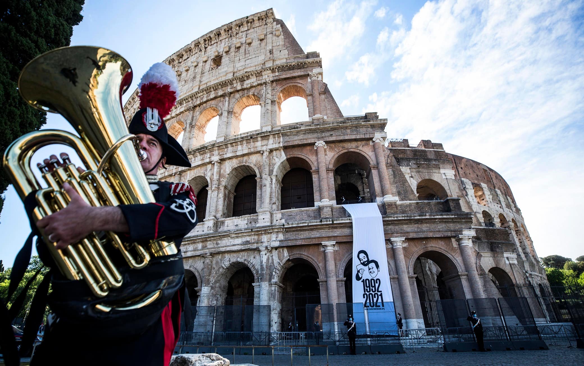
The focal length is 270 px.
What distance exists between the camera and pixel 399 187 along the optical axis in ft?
38.9

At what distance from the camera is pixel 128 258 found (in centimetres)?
126

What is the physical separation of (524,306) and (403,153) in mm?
8649

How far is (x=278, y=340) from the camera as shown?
31.0 feet

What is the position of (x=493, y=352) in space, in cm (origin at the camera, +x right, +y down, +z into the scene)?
(585, 490, 780)

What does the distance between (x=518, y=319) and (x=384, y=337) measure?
5.50 meters

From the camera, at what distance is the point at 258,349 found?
9281 millimetres

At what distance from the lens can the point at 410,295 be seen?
9656mm

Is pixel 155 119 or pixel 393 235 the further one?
pixel 393 235

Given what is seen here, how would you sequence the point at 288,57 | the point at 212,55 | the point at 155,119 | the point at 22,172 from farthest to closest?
the point at 212,55, the point at 288,57, the point at 155,119, the point at 22,172

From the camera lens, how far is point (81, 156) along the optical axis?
1.39 metres

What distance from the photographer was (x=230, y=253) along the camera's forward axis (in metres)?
11.5

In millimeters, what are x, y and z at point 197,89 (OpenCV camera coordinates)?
(-6093, -5985, 17266)

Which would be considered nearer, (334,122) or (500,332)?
(500,332)

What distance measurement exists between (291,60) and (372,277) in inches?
492

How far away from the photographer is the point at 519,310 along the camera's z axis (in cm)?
987

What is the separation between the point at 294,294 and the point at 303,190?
4.85 m

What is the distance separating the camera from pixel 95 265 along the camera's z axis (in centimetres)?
117

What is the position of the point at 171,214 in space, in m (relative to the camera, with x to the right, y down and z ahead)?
(-0.60, 0.16, 1.35)

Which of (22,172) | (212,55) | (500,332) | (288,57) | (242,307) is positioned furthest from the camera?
(212,55)

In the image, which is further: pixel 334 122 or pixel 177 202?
pixel 334 122

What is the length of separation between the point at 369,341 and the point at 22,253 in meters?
9.46

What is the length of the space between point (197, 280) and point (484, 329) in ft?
37.1
